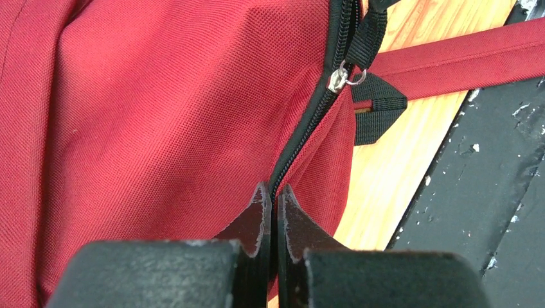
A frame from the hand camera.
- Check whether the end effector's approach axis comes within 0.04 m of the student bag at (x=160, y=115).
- No.
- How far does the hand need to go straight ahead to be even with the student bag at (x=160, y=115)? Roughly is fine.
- About 0.02 m.
